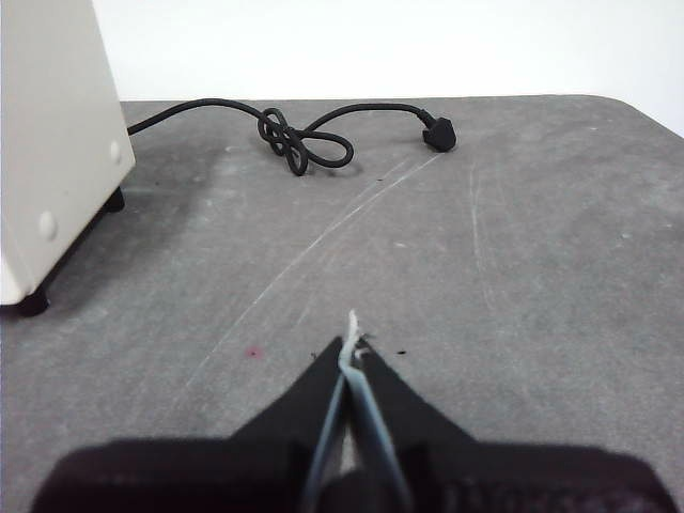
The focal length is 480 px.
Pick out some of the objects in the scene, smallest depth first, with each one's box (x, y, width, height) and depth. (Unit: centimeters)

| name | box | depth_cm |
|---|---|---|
| white appliance | [0, 0, 135, 305] | 32.7 |
| black power cord | [127, 98, 329, 78] | 50.8 |

